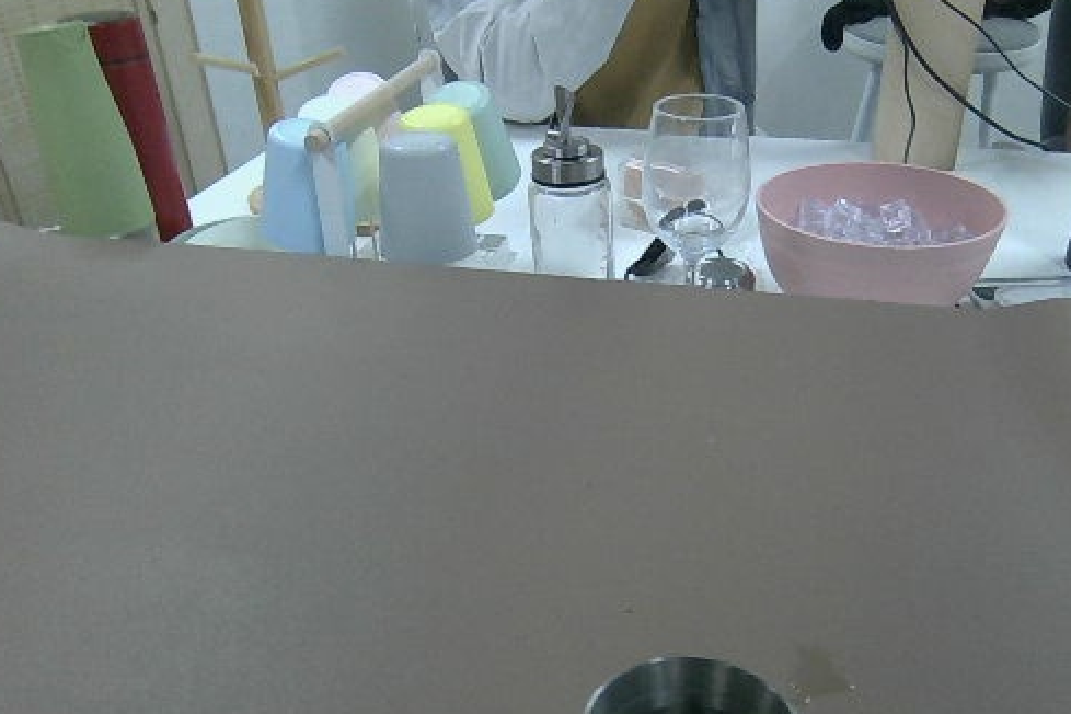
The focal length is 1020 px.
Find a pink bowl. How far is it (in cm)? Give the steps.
Position in the image: (811, 263)
Opposite edges: (759, 221), (994, 240)
Span in the image = √((994 - 759)² + (240 - 221)²) = 236 px
True span ≈ 17.3 cm
Distance = focal length × true span / span in the image = 1020 × 17.3 / 236 = 74.8 cm
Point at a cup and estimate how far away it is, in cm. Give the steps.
Position in the image: (428, 220)
Opposite edges: (382, 198), (467, 198)
Span in the image = 467 - 382 = 85 px
True span ≈ 6.2 cm
Distance = focal length × true span / span in the image = 1020 × 6.2 / 85 = 74.4 cm
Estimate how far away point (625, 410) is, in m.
0.545
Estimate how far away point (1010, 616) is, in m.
0.411
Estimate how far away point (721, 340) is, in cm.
60.6
